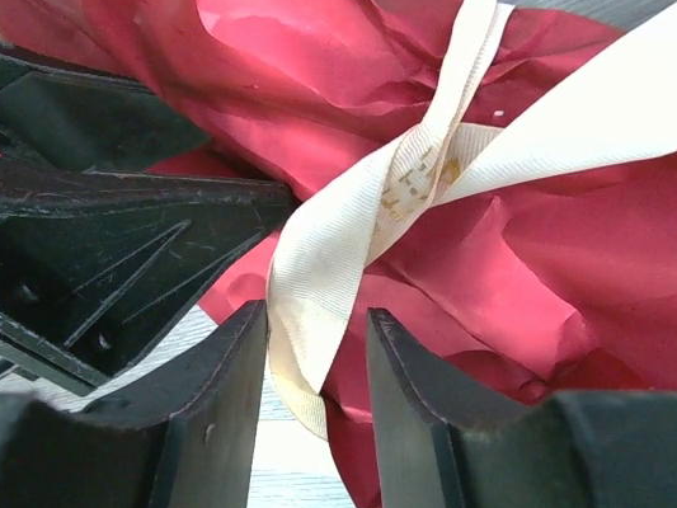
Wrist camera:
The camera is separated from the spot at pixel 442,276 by 157 millimeters.
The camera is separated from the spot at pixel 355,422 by 172 millimeters.
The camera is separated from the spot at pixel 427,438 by 64 millimeters.
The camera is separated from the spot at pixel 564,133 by 108 millimeters.
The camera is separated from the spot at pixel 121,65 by 169 millimeters.
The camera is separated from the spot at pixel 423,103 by 121 millimeters.
